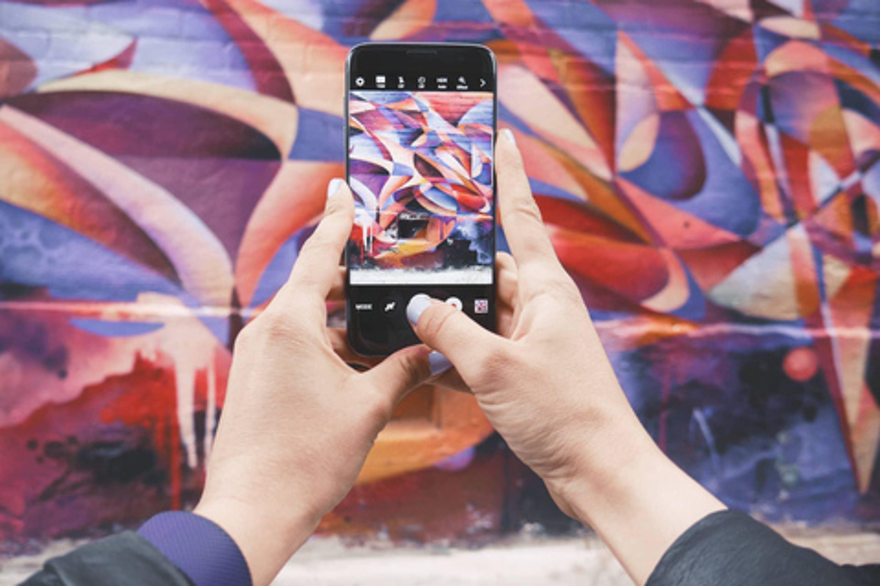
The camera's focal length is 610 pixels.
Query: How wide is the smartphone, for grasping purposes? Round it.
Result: 0.07 m
